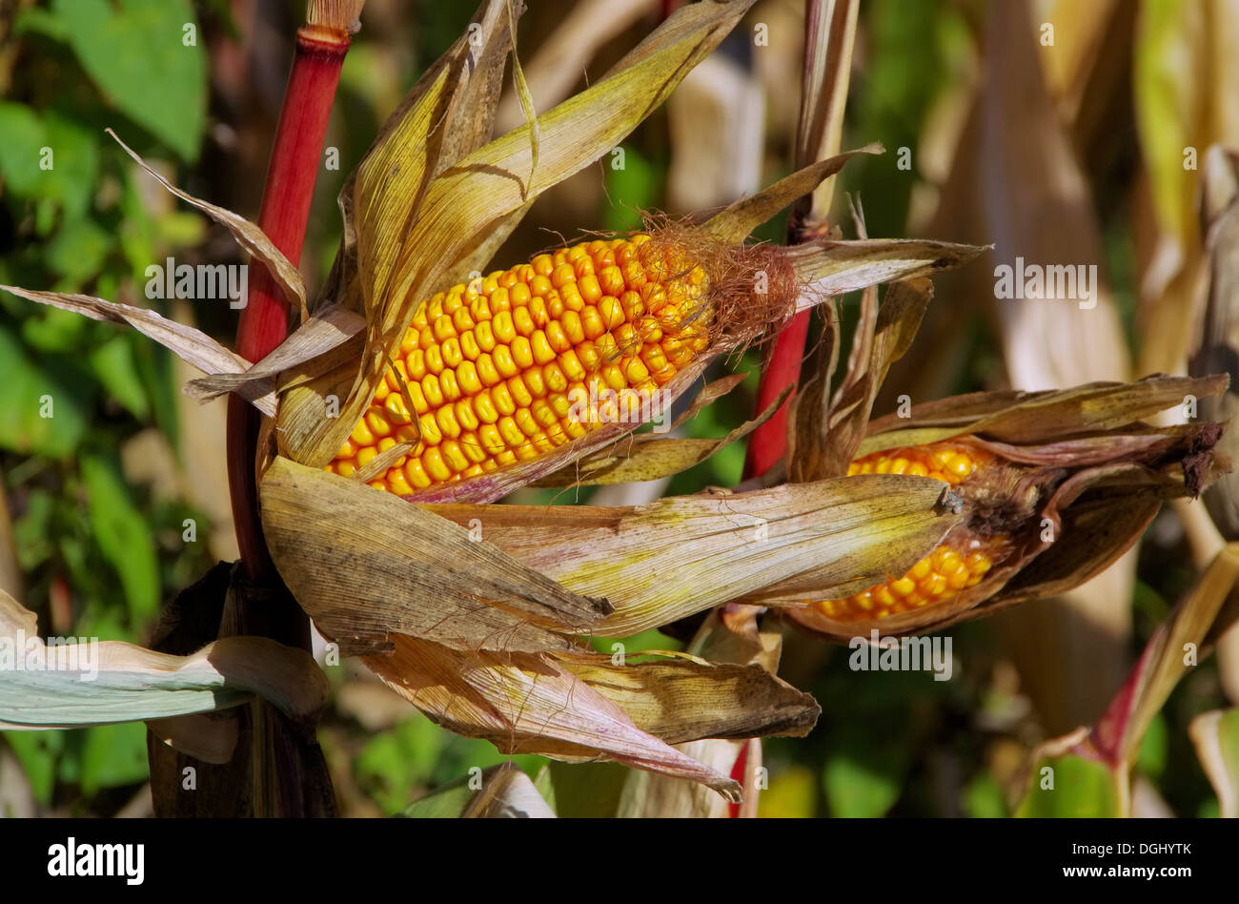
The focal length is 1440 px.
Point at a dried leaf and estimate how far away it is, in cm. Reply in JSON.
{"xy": [528, 709], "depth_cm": 38.5}
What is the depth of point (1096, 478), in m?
0.45
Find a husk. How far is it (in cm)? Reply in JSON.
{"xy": [573, 548], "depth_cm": 38.0}
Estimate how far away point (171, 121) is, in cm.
55.7
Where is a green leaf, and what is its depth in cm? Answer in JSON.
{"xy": [123, 535], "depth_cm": 62.4}
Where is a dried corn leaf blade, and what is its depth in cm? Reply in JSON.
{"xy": [721, 542], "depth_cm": 39.1}
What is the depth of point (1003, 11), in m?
0.66
